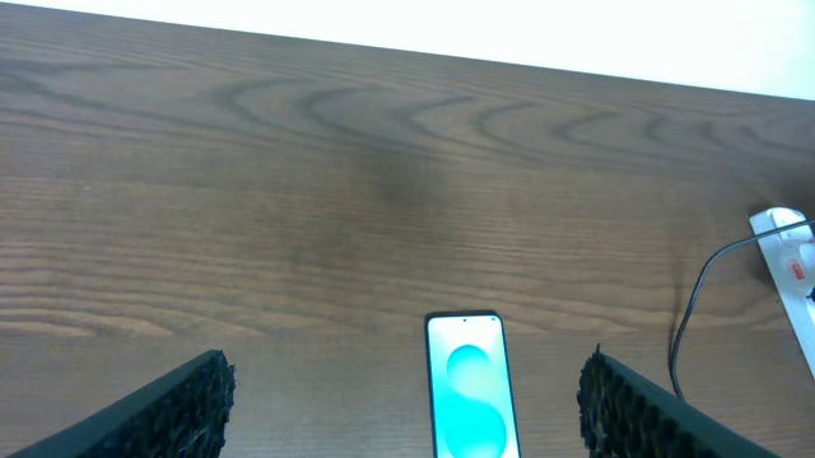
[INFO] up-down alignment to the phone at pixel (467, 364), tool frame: Down 208 mm
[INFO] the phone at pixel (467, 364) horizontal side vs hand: Right
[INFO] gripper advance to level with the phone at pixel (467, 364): 217 mm
